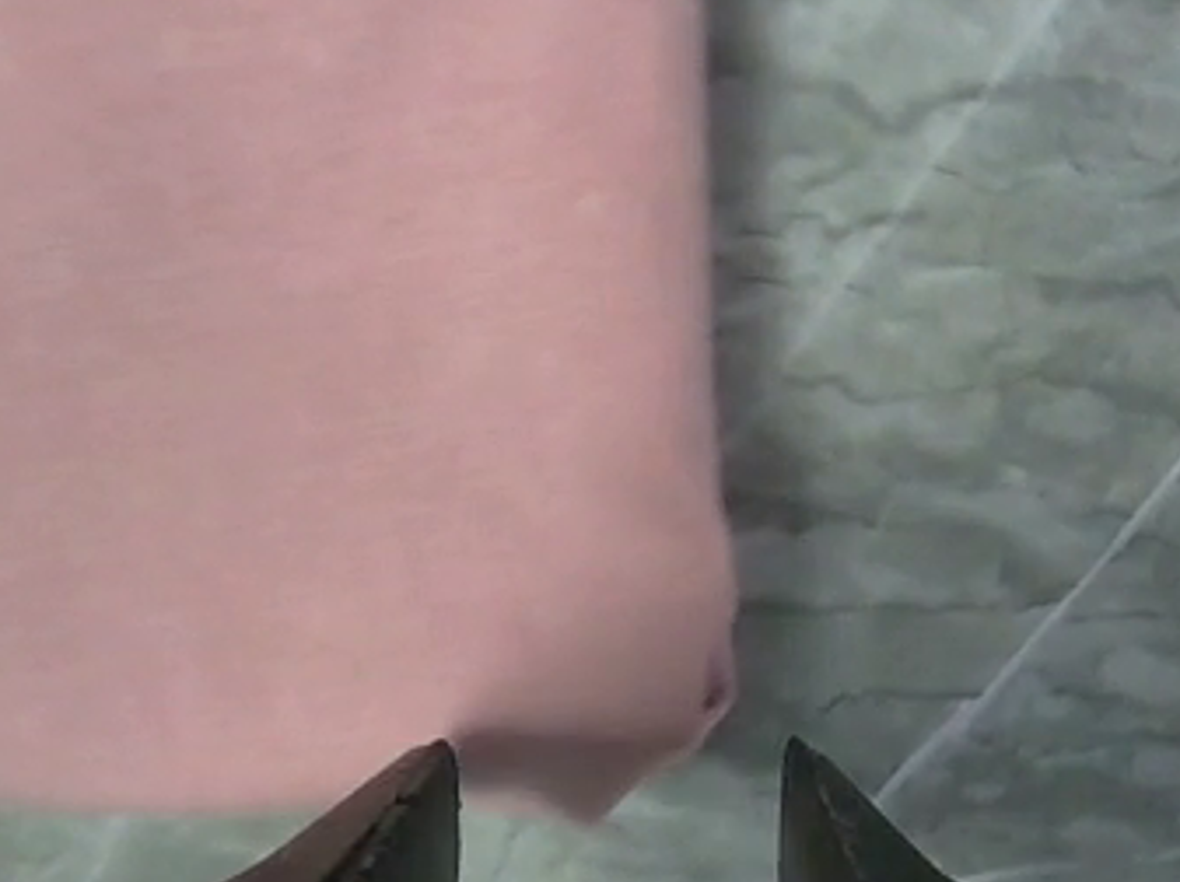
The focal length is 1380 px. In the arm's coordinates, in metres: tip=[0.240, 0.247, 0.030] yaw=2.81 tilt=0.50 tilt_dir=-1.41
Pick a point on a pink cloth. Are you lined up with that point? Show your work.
Pink cloth: pixel (110, 229)
Spot straight below the gripper: (639, 740)
Gap right in the image ≈ -0.055 m
Gap up in the image ≈ 0.056 m
Image right, in the arm's axes = (cos(yaw), sin(yaw)) = (cos(2.81), sin(2.81)) = (-0.946, 0.326)
Image up, in the arm's axes = (-sin(yaw), cos(yaw)) = (-0.326, -0.946)
Move = gap right × image right + gap up × image up = -0.055 × (-0.946, 0.326) + 0.056 × (-0.326, -0.946) = (0.034, -0.071) m
New position = tip + move = (0.240, 0.247) + (0.034, -0.071) = (0.274, 0.176) m
Length of the move = √(0.034² + (-0.071)²) = 0.079 m
Lined up (within 0.02 m)? 0.079 ≥ 0.02, so no
